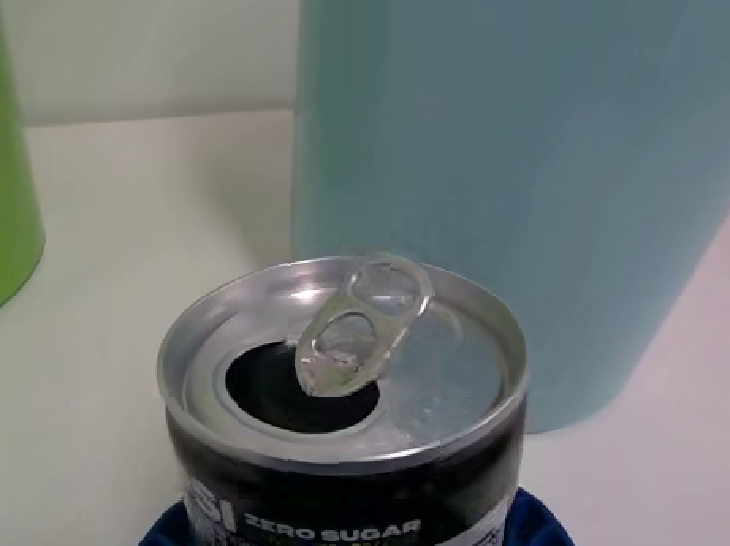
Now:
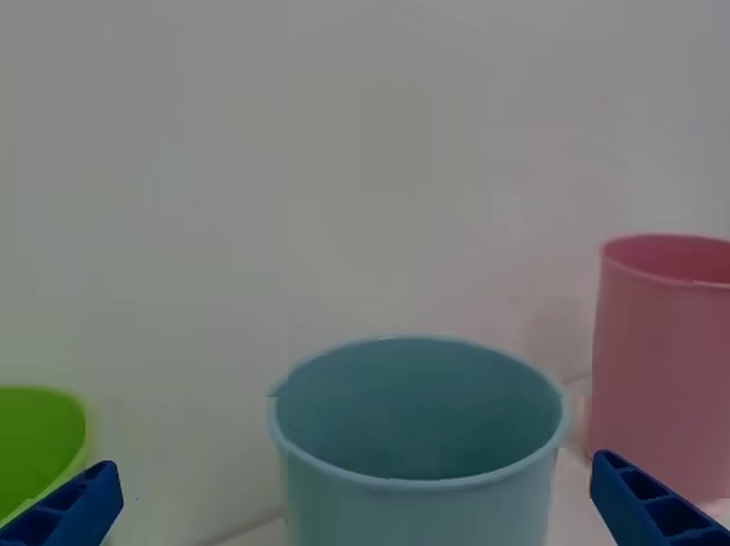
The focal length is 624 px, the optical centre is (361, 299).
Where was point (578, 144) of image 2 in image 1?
out of view
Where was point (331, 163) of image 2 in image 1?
out of view
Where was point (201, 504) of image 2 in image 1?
[203, 33]
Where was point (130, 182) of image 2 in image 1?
out of view
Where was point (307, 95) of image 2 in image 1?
out of view
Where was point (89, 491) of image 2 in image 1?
on the gripper
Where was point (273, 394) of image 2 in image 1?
out of view
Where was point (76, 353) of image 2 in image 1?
out of view
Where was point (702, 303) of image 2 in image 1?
out of view
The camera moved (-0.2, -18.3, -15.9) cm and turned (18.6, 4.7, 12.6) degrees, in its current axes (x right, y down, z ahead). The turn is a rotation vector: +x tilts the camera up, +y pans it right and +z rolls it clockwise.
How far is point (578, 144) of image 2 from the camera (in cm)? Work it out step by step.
Match in image 1: out of view, so can't triangulate
Depth by eye ≈ 67.2 cm
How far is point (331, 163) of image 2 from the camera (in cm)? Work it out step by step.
Match in image 1: out of view, so can't triangulate
Depth by eye ≈ 51.4 cm
